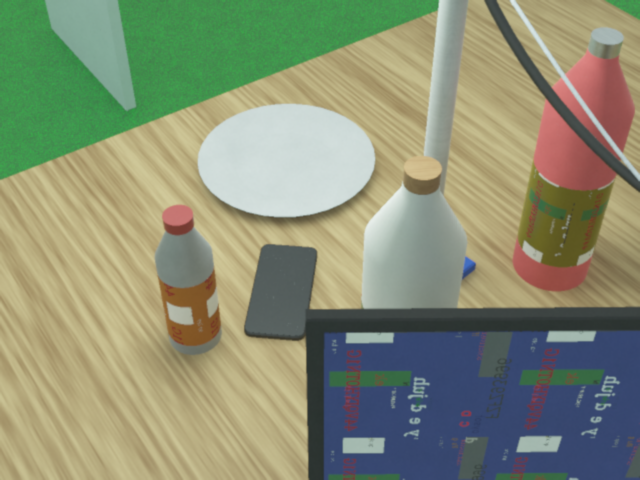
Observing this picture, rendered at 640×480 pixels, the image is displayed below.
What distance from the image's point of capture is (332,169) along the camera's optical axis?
1.201 meters

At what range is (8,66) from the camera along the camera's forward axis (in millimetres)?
2821

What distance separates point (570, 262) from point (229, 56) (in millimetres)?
2015

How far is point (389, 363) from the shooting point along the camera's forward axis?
0.453 meters

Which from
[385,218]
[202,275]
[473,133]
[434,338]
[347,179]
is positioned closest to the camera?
[434,338]

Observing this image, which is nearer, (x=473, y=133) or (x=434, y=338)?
(x=434, y=338)

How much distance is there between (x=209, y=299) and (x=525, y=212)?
363 millimetres

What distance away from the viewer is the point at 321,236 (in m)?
1.117

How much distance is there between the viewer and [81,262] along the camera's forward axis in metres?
1.086

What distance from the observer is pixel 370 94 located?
4.357 ft

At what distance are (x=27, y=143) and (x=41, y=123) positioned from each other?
0.307 ft

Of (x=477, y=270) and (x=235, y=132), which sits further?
(x=235, y=132)

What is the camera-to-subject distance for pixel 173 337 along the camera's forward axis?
38.48 inches

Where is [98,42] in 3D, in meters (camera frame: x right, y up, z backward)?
(-0.632, 0.564, -2.607)

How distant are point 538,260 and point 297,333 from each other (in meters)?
0.284

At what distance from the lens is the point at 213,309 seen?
957 mm

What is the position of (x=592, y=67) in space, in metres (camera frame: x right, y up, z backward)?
(0.261, 0.165, -0.875)

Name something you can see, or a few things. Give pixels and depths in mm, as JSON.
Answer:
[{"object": "phone", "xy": [281, 292], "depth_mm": 1040}]
